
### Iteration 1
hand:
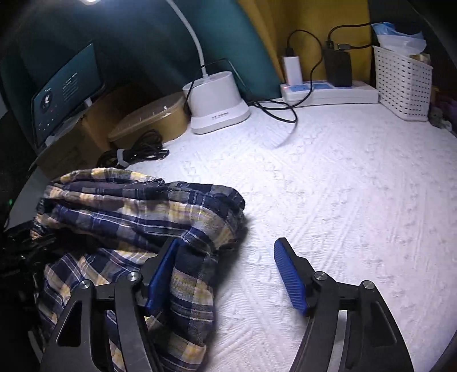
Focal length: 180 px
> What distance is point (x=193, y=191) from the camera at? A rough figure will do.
5 in
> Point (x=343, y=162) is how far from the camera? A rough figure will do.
6 in
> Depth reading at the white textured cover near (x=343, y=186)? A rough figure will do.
5 in

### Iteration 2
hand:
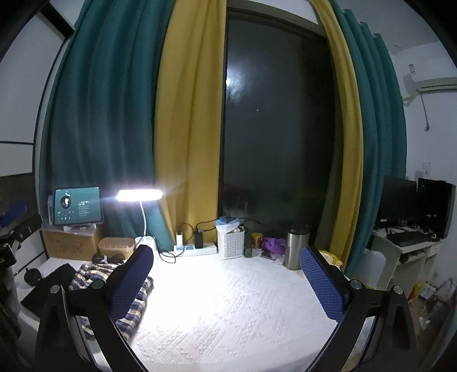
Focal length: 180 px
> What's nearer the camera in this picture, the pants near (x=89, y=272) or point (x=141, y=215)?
the pants near (x=89, y=272)
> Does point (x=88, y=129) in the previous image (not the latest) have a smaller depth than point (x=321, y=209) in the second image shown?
yes
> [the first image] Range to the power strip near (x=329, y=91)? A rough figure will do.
9 in
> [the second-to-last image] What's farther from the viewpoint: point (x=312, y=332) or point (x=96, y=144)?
point (x=96, y=144)
